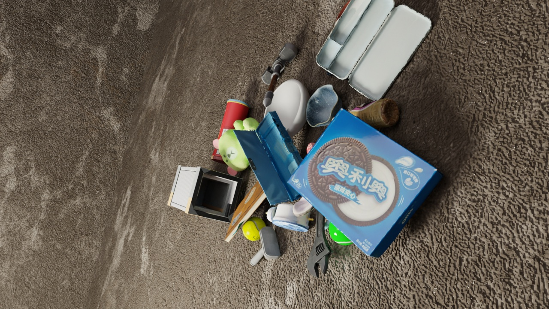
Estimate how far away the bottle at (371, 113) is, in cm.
87.4
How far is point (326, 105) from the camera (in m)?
0.957
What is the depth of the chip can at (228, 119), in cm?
134.9
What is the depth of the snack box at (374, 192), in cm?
76.6
